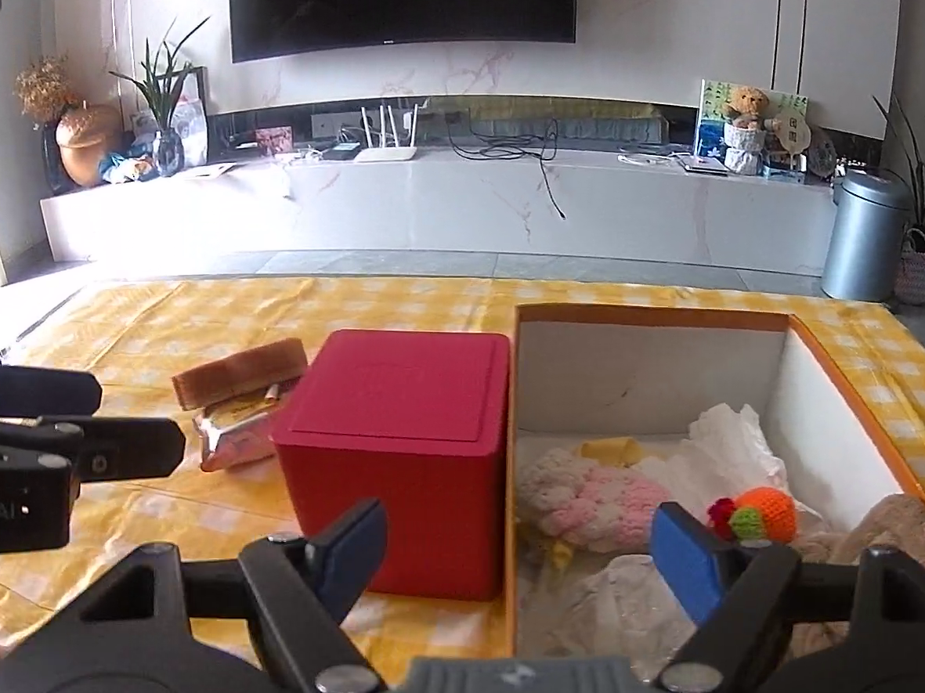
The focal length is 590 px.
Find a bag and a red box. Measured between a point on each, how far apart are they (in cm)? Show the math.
Bag: at (915, 280), depth: about 164.8 cm
Red box: at (397, 418), depth: about 29.7 cm
Offset in the image plane: about 143.3 cm
Depth offset = 164.8 - 29.7 = 135.1 cm
Total distance = sqrt(offset in the image plane^2 + depth offset^2) = sqrt(143.3^2 + 135.1^2) = 196.9 cm
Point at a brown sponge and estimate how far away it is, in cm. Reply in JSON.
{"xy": [280, 362], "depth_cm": 45.9}
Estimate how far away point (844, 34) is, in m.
1.593
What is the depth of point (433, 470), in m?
0.281
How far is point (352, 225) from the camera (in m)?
1.868
